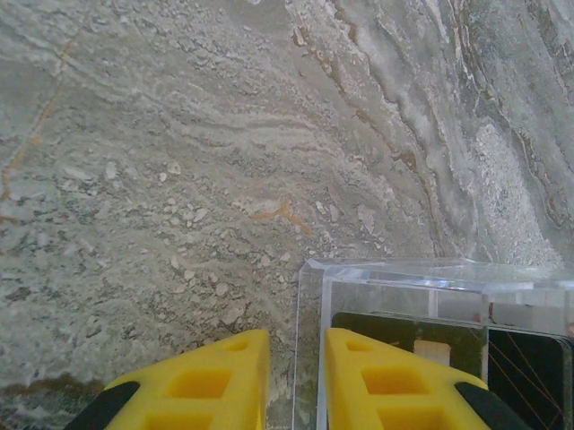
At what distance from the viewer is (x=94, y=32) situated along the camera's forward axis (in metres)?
0.07

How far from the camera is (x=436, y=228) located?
0.487 ft

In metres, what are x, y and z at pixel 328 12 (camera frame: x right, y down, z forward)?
(0.012, -0.067, 0.115)

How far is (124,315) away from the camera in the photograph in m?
0.08

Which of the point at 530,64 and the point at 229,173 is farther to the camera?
the point at 530,64

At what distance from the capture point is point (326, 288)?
0.362ft

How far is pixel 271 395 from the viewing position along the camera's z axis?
0.321 ft

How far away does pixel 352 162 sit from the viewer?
11.9cm

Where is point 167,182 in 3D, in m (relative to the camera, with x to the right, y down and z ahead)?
(-0.029, -0.008, 0.082)

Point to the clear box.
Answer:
(421, 290)

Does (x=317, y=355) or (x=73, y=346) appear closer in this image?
(x=73, y=346)

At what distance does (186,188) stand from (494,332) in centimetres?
8.5

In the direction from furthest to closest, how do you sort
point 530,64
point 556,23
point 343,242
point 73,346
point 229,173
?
1. point 556,23
2. point 530,64
3. point 343,242
4. point 229,173
5. point 73,346

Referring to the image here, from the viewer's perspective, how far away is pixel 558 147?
239 mm

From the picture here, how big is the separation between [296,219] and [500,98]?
15.5 centimetres

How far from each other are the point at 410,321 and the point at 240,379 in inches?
2.01

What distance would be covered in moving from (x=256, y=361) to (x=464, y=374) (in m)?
0.04

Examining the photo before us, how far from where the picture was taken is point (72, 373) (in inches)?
2.76
